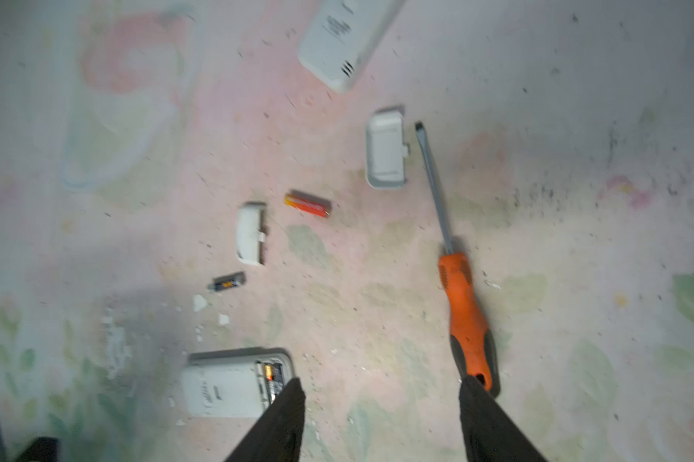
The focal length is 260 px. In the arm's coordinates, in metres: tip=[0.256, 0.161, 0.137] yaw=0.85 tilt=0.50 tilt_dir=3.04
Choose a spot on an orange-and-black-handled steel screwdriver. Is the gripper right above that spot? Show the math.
Orange-and-black-handled steel screwdriver: at (473, 347)
Going straight down, the gripper lands at: (423, 295)
Gap right in the image ≈ 0.039 m
Gap up in the image ≈ -0.024 m
Image right, in the arm's axes = (cos(yaw), sin(yaw)) = (cos(0.85), sin(0.85)) = (0.660, 0.751)
Image up, in the arm's axes = (-sin(yaw), cos(yaw)) = (-0.751, 0.660)
Move = gap right · image right + gap up · image up = 0.039 · (0.660, 0.751) + (-0.024) · (-0.751, 0.660) = (0.044, 0.013) m
Target = tip + move = (0.256, 0.161) + (0.044, 0.013) = (0.300, 0.174) m
Length of the move = √(0.044² + 0.013²) = 0.046 m
Lined up (within 0.02 m)? 0.046 ≥ 0.02, so no
